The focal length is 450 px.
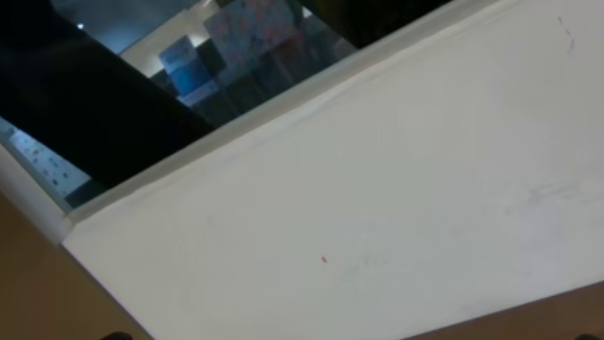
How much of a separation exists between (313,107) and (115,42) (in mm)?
261

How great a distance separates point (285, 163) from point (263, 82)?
4.00 inches

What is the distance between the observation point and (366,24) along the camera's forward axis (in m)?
0.497

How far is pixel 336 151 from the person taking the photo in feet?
1.708

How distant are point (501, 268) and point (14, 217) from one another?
2.119 feet

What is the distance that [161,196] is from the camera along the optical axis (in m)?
0.612

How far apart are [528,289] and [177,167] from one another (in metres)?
0.475

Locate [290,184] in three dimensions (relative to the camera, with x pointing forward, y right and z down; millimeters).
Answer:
(555, -12, 18)

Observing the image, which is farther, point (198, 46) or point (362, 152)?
point (198, 46)

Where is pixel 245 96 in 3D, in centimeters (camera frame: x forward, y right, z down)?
(56.8, -6.8, -9.0)

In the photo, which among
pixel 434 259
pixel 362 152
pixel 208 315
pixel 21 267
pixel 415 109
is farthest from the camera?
pixel 208 315

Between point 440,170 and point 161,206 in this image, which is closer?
point 440,170

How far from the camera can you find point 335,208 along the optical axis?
0.554 meters

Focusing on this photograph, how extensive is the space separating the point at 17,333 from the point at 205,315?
0.768ft

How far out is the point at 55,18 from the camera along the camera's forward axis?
58.2cm

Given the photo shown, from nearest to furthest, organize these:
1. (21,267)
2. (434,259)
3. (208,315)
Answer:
(434,259), (21,267), (208,315)

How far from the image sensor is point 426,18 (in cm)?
47.2

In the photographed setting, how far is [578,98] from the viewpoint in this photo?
1.412 feet

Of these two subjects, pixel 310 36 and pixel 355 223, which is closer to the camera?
pixel 310 36

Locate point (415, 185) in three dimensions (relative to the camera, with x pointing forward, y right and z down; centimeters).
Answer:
(51.5, 13.3, 1.9)

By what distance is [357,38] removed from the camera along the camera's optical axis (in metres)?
0.505

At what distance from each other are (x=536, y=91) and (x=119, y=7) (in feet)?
1.564

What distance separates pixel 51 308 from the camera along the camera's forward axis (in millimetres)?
624
